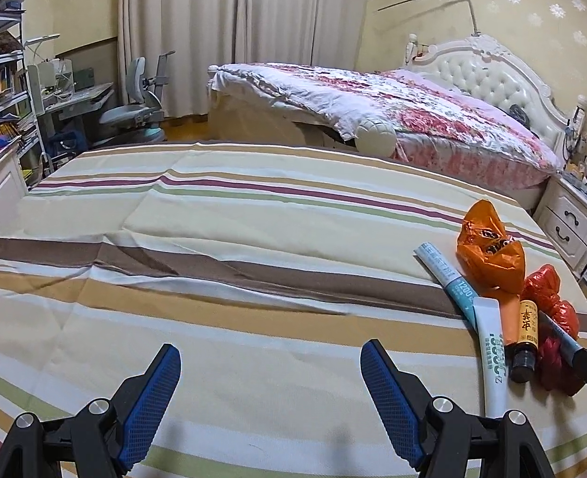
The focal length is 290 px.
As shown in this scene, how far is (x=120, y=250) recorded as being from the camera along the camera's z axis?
0.20 m

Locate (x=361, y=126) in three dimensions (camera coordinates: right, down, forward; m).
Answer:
(0.151, -0.251, 0.591)

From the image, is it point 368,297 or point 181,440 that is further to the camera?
point 368,297

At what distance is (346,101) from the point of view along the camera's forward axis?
27.05 inches

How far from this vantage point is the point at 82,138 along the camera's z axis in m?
1.43

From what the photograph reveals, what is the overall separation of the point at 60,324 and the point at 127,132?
7.961 feet

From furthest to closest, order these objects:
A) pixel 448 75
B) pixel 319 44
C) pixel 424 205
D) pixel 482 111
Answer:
1. pixel 319 44
2. pixel 448 75
3. pixel 482 111
4. pixel 424 205

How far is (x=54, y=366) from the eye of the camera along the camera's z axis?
117 mm

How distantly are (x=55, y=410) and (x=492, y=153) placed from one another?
1.24 meters

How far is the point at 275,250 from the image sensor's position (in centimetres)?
22.1

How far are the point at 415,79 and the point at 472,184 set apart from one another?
88.92 inches

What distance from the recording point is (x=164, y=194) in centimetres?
27.4

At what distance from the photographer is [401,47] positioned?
249.3 centimetres

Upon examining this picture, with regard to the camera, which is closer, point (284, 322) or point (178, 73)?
point (284, 322)

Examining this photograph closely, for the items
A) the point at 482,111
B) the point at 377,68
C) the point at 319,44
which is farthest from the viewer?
the point at 377,68

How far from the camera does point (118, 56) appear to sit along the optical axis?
71.94 inches

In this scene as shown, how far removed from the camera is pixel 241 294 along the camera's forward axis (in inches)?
7.19

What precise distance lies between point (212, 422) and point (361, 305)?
120 millimetres

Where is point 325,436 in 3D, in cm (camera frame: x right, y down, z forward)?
(1.8, 9.6, 11.7)

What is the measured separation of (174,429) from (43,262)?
19.7cm

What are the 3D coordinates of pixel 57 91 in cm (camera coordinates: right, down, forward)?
(-166.8, -116.9, 135.9)

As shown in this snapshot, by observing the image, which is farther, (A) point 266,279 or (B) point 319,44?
(B) point 319,44

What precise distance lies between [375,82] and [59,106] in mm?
2011
